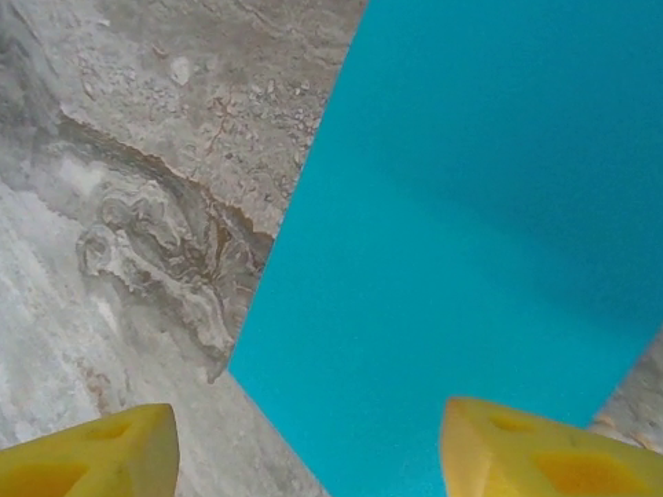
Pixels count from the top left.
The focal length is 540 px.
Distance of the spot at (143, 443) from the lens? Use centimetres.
7.7 cm from the camera.
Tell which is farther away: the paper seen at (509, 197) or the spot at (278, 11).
The more distant is the spot at (278, 11).
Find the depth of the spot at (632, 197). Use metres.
Maybe 0.111 m.
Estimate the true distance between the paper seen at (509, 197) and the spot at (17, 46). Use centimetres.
Approximately 25.7 cm.
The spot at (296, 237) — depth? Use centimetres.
It's roughly 16.4 cm from the lens.
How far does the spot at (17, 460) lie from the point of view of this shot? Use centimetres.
I'd estimate 7.0 cm.
